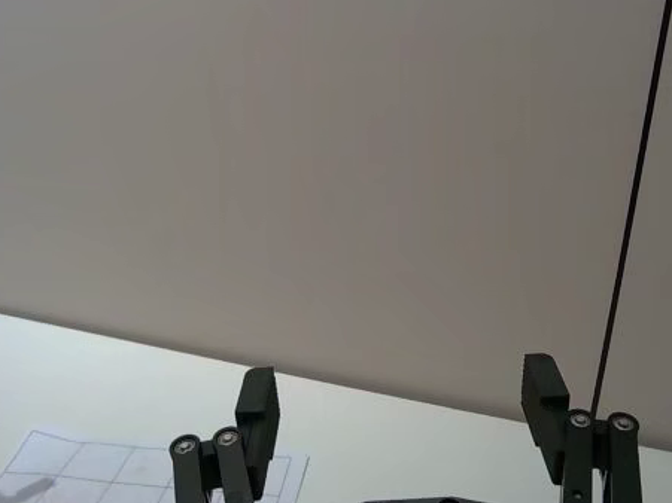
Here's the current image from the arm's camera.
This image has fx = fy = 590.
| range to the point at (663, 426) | 43cm |
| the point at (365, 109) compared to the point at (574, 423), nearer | the point at (574, 423) |
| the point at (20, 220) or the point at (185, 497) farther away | the point at (20, 220) |
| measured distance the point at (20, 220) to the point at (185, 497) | 53cm |
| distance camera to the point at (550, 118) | 36cm |
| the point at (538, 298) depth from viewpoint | 42cm |
